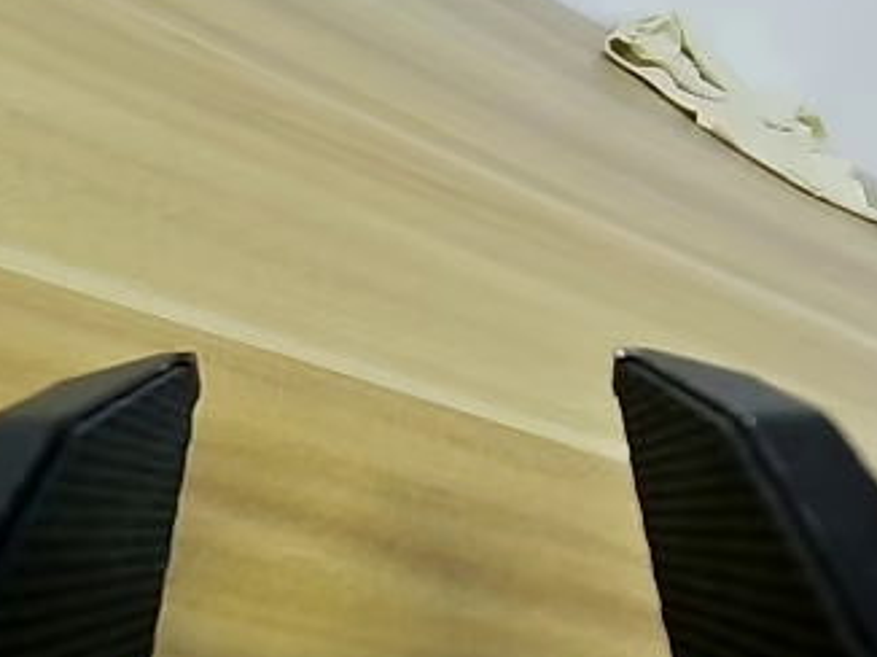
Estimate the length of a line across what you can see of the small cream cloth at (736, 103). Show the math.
True span ≈ 21.0 cm
Opposite edges: (624, 24), (865, 195)
Span in the image = √((865 − 624)² + (195 − 24)²) = 296 px
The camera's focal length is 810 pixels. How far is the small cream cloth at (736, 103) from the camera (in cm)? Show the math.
Distance = focal length × true span ÷ span in the image = 810 × 21.0 ÷ 296 = 57.5 cm
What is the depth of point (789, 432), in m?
0.069
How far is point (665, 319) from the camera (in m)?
0.265
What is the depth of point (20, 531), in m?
0.061
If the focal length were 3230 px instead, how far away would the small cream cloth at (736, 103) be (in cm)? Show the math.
Distance = focal length × true span ÷ span in the image = 3230 × 21.0 ÷ 296 = 229.2 cm
